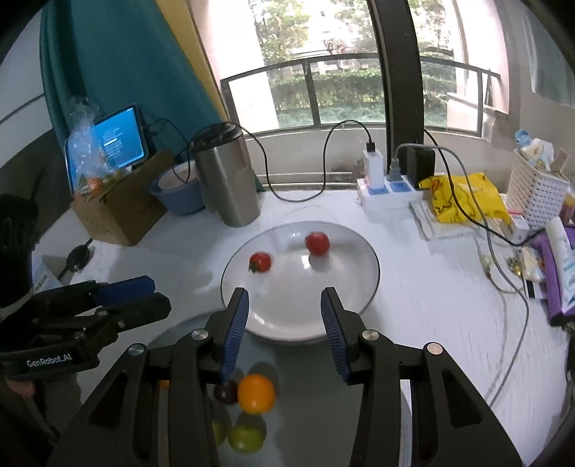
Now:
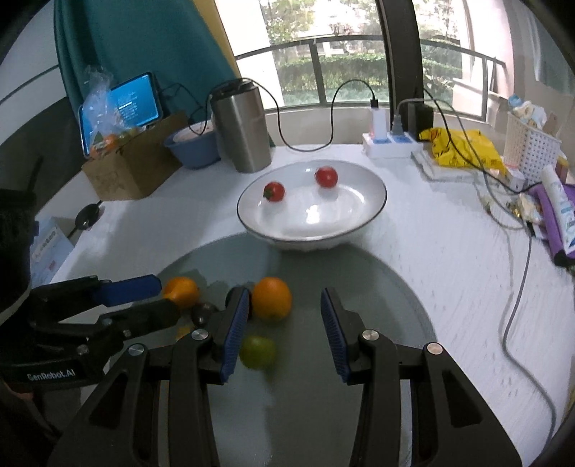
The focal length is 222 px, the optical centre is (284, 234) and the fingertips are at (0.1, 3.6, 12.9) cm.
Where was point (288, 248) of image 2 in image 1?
[273, 342]
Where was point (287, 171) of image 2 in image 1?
[275, 235]
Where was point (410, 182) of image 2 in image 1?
[408, 242]
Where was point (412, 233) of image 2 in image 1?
[405, 313]
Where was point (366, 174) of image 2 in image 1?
[360, 242]
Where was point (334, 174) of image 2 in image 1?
[325, 241]
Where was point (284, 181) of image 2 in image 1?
[271, 249]
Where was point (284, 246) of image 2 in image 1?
[269, 341]
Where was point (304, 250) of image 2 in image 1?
[289, 345]
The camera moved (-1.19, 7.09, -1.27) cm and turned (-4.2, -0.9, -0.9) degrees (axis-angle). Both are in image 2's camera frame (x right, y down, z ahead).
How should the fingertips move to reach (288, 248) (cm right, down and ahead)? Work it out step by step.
Same point in image 1: (273, 342)
Lens distortion: too large to triangulate
Depth by eye ≈ 20.6 cm
Right of the camera = (x - centre x) · depth / focal length = (288 - 284) · 20.6 / 222 = 0.4 cm
Down from the camera = (y - centre y) · depth / focal length = (248 - 234) · 20.6 / 222 = 1.3 cm
From the fingertips = (right, down, depth) - fingertips = (0.4, 1.3, 20.6) - (0.1, 3.6, 12.9) = (0.3, -2.3, 7.7) cm
Between the fingers? no
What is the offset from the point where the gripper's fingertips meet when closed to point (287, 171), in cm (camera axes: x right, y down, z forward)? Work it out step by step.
Same point in image 1: (275, 235)
Lens distortion: small
Without the rotation = (275, 235) rotated by (4.2, 0.9, 0.9) degrees = (279, 219)
Shift in y = 219 - 171 = 48 px
Pixels from centre = 219 - 234 = -15 px
Depth = (focal length · move down - pixels from centre · move ahead) / shift = (222 · 7.09 - (-15) · (-1.27)) / 48 = (1573.98 - 19.05) / 48 = 1554.93 / 48 = 32.4 cm
Right of the camera ≈ 0.5 cm
Down from the camera ≈ -9.4 cm
From the fingertips = (right, down, depth) - fingertips = (0.5, -9.4, 32.4) - (0.1, 3.6, 12.9) = (0.4, -13.0, 19.5) cm
Between the fingers? no
